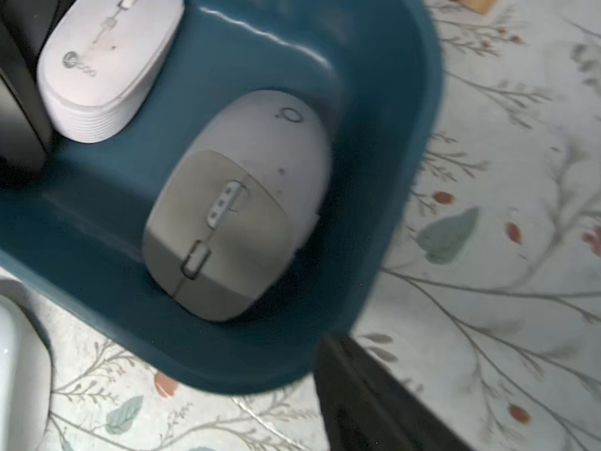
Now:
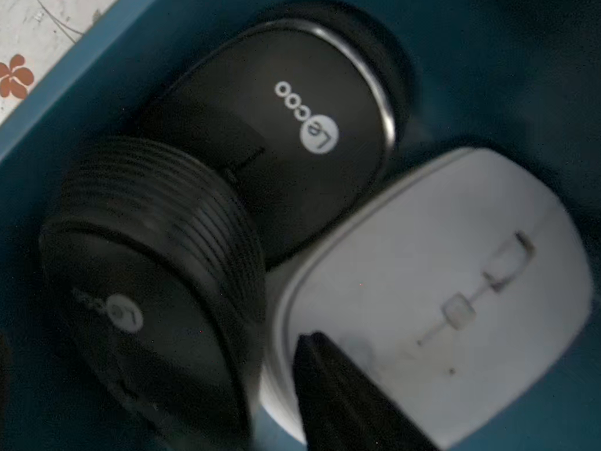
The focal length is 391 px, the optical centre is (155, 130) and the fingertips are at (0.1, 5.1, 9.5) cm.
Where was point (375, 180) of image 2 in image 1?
out of view
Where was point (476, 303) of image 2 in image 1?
[116, 17]
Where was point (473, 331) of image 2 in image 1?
[118, 28]
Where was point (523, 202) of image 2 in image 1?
out of view
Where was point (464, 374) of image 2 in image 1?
[120, 46]
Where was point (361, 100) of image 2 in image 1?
out of view
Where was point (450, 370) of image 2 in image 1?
[113, 47]
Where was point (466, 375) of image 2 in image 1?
[122, 47]
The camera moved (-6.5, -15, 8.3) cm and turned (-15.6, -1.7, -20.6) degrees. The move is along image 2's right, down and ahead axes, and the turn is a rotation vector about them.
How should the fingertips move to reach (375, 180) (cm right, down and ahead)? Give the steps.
Match in image 1: out of view, so can't triangulate
Estimated depth ≈ 10.2 cm
Right of the camera = (x - centre x) × depth / focal length = (375 - 155) × 10.2 / 391 = 5.7 cm
Down from the camera = (y - centre y) × depth / focal length = (180 - 130) × 10.2 / 391 = 1.3 cm
From the fingertips = (right, down, depth) - fingertips = (5.7, 1.3, 10.2) - (0.1, 5.1, 9.5) = (5.6, -3.8, 0.7) cm
Would the fingertips close on that exact spot? no
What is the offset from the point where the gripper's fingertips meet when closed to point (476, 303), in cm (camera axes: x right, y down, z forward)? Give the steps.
Match in image 1: (116, 17)
Lens distortion: small
With the camera's turn undone = (116, 17) rotated by (15.6, 1.7, 20.6) degrees = (192, -115)
Parallax in y = -115 - 303 = -418 px
Pixels from centre = -115 - 130 = -245 px
Depth = (focal length × move down - pixels from centre × move ahead) / parallax = (391 × (-15) - (-245) × 8.3) / (-418) = (-5865 - (-2033.5)) / (-418) = -3831.5 / (-418) = 9.2 cm
Right of the camera ≈ 7.6 cm
Down from the camera ≈ 3.8 cm
From the fingertips = (right, down, depth) - fingertips = (7.6, 3.8, 9.2) - (0.1, 5.1, 9.5) = (7.5, -1.3, -0.3) cm
Would the fingertips close on that exact spot? no
